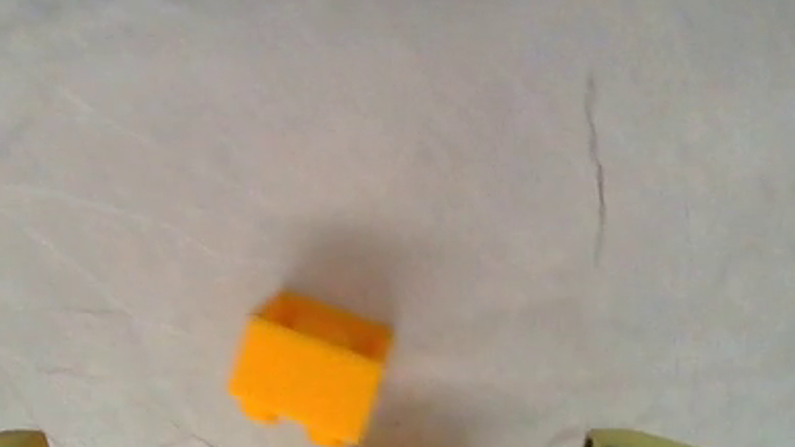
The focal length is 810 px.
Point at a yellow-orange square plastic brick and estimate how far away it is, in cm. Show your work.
Pixel: (307, 369)
Opposite edges: (241, 346), (376, 391)
Apparent size = √((376 − 241)² + (391 − 346)²) = 142 px
Real size ≈ 3.1 cm
Depth = focal length × real size ÷ apparent size = 810 × 3.1 ÷ 142 = 17.7 cm
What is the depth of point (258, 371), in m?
0.176
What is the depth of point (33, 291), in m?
0.221
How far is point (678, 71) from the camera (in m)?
0.186
